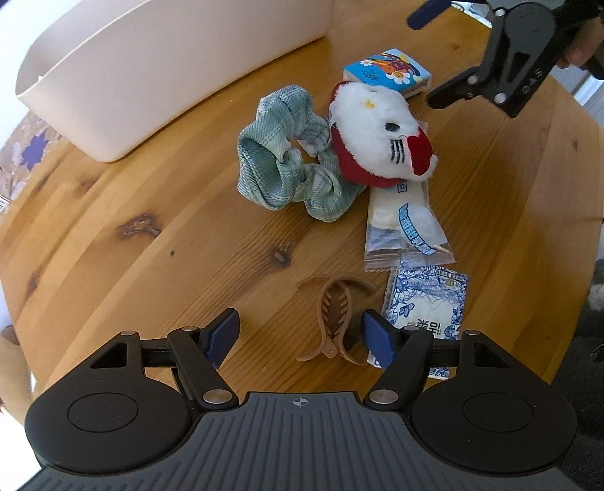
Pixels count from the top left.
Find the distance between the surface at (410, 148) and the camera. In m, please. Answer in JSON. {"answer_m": 0.13}
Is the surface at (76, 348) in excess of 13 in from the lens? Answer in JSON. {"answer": false}
